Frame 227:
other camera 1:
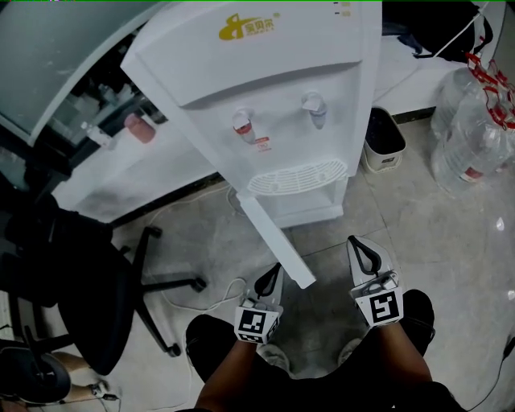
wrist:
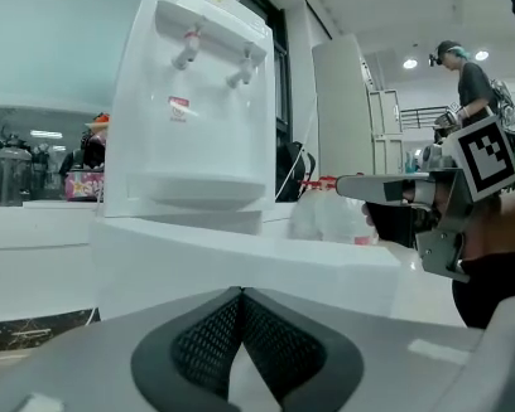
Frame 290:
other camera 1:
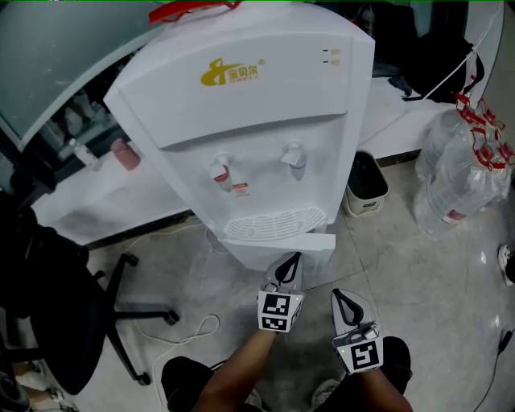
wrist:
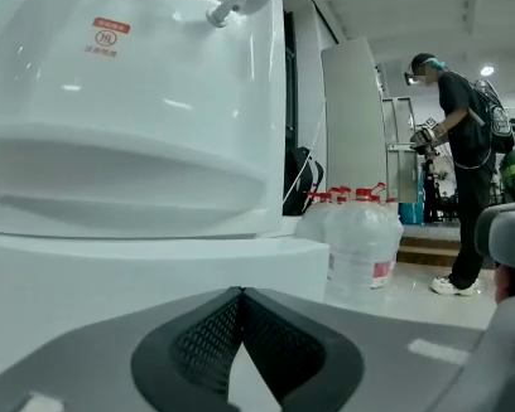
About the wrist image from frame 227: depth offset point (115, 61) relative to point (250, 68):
31.8cm.
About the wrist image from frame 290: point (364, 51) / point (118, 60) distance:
174.4cm.
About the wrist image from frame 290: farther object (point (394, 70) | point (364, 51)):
Point (394, 70).
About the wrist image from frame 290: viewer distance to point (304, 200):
106.6cm.
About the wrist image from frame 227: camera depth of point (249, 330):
9.8cm.
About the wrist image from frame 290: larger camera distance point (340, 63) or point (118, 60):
Point (340, 63).
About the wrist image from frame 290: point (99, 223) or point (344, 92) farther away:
Point (344, 92).
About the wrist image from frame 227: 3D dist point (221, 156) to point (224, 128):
5.5cm.
